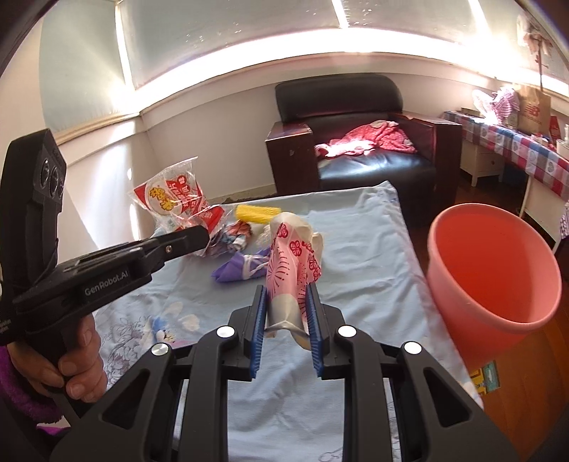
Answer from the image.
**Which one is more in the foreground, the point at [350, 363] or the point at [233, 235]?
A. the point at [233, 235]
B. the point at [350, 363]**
B

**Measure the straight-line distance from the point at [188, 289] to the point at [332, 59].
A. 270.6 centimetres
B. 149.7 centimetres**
B

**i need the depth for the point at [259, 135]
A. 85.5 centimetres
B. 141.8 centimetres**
B

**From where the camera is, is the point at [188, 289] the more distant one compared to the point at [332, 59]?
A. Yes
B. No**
B

